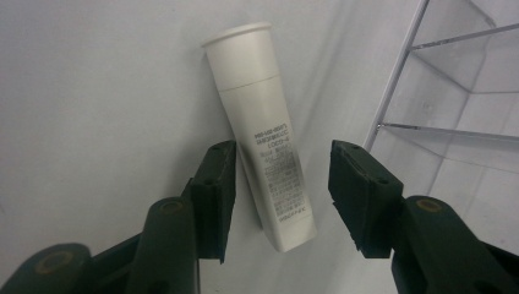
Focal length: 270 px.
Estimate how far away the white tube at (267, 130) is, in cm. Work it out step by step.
True size ≈ 9.0 cm
Endpoints: (233, 28), (304, 242)
Size in pixels = √((304 − 233)² + (242 − 28)²) = 225 px
Depth = focal length × true size / size in pixels = 270 × 9.0 / 225 = 10.8 cm
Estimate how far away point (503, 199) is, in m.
0.181
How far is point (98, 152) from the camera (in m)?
0.101
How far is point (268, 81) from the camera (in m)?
0.097
